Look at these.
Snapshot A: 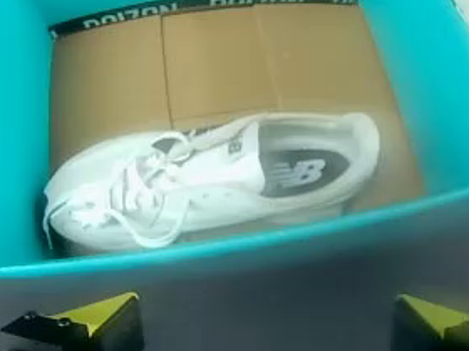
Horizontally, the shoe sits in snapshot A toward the left.
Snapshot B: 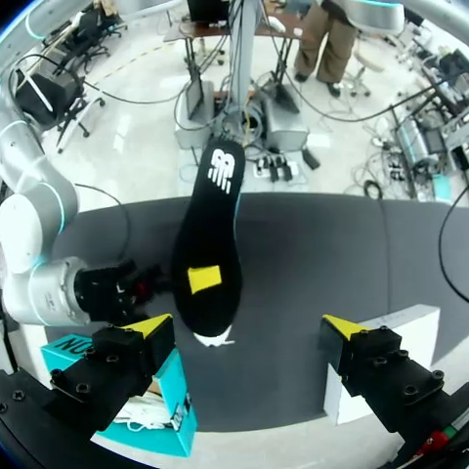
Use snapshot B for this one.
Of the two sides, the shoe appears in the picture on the right.
